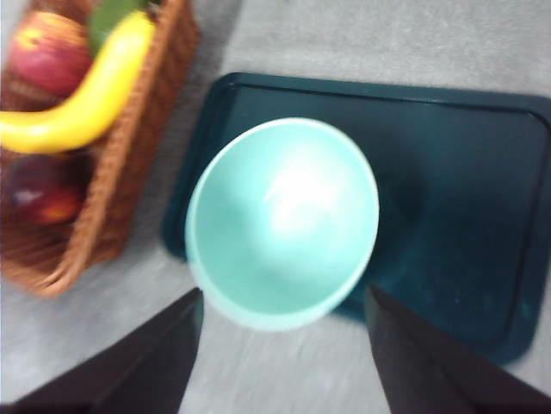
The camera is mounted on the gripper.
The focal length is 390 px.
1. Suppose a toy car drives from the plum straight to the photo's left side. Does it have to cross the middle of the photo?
No
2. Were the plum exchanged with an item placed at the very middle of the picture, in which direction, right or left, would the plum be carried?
Right
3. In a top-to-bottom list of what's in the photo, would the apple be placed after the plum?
No
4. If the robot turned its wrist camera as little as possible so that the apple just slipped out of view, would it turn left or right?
Right
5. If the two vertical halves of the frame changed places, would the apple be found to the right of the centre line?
Yes
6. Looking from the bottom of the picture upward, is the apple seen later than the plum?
Yes
